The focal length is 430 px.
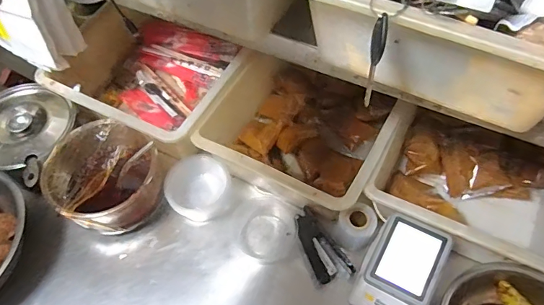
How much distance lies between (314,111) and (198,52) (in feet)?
0.92

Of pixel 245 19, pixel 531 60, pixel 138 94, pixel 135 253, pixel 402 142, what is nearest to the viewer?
pixel 531 60

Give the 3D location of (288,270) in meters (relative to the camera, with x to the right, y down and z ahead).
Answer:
(0.024, 0.179, 0.647)

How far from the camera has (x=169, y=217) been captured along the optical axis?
715 millimetres

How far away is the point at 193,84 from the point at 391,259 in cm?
50.3

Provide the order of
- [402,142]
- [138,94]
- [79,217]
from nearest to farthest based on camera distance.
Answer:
[79,217], [402,142], [138,94]

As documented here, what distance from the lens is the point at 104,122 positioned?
70.7 cm

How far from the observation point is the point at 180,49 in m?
0.89

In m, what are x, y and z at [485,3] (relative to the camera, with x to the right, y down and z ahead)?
(0.160, -0.111, 0.322)

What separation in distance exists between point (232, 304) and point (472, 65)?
455 mm

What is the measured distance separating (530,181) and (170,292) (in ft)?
1.93

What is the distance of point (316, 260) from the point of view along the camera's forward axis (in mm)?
655

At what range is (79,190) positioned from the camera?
2.210 ft

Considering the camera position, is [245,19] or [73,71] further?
[73,71]

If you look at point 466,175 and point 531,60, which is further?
point 466,175

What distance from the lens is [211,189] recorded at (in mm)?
710

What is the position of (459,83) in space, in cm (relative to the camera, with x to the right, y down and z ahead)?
(17.3, -6.4, 39.8)

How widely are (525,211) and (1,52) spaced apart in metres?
1.25

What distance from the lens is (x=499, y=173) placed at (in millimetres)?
659

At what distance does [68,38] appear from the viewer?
27.99 inches

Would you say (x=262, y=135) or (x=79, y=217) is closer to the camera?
(x=79, y=217)

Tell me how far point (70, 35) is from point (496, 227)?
2.487 ft

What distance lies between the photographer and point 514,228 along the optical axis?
2.183 feet
